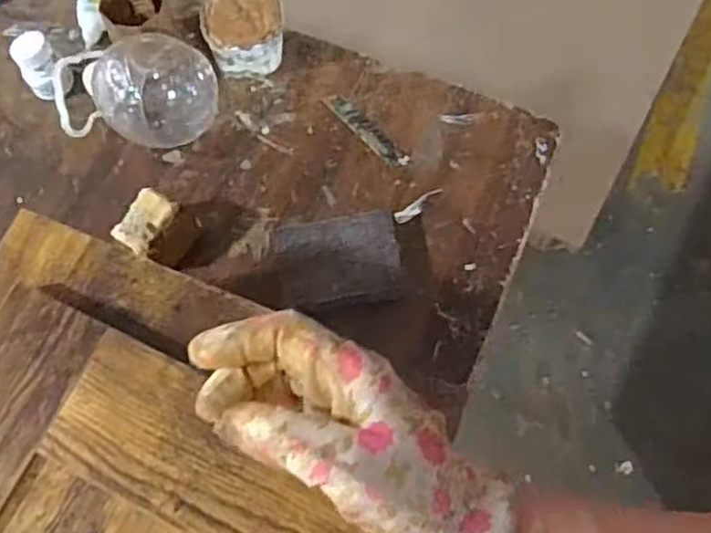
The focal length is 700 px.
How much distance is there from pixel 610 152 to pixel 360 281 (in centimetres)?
98.3

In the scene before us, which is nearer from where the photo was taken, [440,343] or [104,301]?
[104,301]

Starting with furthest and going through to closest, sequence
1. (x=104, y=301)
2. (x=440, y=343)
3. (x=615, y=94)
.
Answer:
(x=615, y=94)
(x=440, y=343)
(x=104, y=301)

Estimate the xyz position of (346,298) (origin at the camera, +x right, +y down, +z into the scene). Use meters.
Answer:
(-0.007, 0.025, 0.547)

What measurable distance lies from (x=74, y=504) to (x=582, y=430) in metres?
1.129

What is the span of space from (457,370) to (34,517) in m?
0.327

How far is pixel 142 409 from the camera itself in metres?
0.345

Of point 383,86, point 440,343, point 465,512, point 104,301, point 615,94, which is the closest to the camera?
point 465,512

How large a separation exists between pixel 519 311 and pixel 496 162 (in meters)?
0.816

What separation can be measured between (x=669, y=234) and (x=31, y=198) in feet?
4.114

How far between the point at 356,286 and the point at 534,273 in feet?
3.015

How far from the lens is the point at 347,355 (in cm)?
28.8

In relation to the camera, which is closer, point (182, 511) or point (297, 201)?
point (182, 511)

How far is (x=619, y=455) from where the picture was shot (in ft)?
4.182

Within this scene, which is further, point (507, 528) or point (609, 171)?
point (609, 171)

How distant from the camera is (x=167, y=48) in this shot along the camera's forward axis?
23.03 inches

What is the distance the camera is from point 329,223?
0.573 metres

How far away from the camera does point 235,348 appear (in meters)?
0.298

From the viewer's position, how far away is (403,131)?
2.063 feet

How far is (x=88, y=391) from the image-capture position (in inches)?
13.72

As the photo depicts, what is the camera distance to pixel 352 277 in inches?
21.59

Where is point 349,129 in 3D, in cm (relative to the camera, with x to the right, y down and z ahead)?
(-0.6, -12.3, 62.7)

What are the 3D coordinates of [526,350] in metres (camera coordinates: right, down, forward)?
(0.329, 0.163, 1.371)
